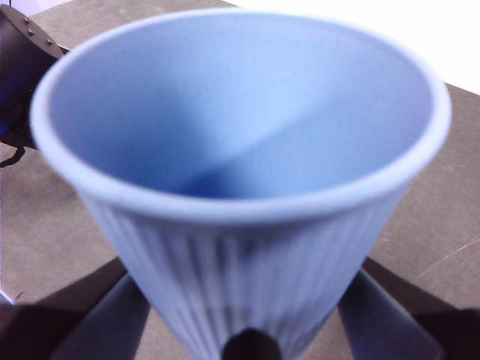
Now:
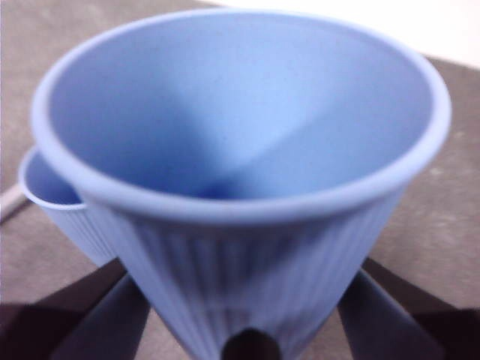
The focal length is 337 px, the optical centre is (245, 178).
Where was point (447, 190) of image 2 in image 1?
hidden
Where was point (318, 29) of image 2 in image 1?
moved
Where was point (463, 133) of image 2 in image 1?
hidden
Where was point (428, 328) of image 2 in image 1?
on the gripper
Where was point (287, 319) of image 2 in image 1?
on the gripper
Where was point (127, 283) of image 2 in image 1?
on the gripper
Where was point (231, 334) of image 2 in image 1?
on the gripper
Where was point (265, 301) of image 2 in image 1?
moved
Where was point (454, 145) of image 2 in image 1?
hidden
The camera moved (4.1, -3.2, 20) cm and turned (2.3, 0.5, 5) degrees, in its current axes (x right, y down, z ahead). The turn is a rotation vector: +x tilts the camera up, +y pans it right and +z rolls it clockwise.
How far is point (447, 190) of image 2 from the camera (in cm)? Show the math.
Same point in image 1: hidden, so can't triangulate
Estimated depth ≈ 35.9 cm
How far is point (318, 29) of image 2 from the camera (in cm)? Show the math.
Same point in image 1: it moved, so can't triangulate
Estimated depth ≈ 9.3 cm
